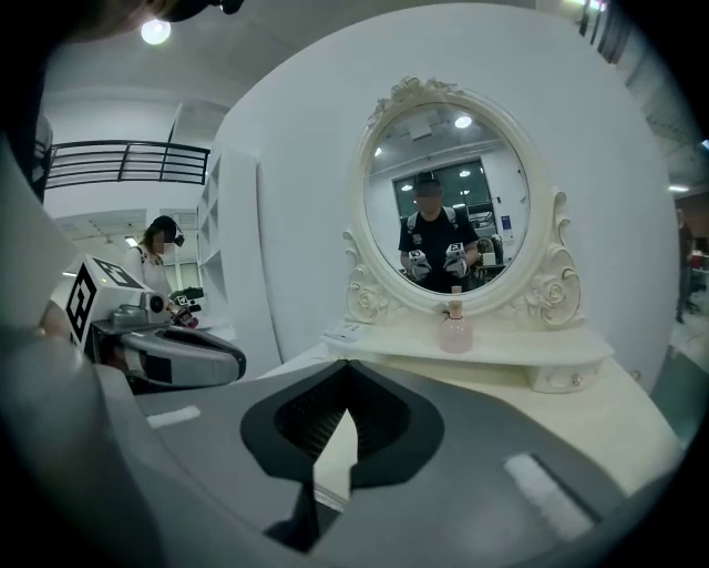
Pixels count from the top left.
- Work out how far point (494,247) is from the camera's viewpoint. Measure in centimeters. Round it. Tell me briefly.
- Estimated at 34 centimetres.
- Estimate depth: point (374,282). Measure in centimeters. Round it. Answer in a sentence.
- Point (374,282) sits about 51 centimetres away.
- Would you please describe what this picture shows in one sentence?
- A wide-angle view past a grey gripper shows a cream vanity with an ornate oval mirror reflecting a person in dark clothes, with another person wearing a headset off to the left.
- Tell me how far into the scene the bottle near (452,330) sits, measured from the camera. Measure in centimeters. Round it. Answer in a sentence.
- It's roughly 32 centimetres from the lens.
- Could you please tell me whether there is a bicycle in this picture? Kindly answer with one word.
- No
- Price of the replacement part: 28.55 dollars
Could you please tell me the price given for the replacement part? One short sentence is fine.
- The replacement part costs 28.55 dollars.
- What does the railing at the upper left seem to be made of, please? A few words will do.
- Black painted metal
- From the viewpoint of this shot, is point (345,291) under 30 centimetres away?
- No
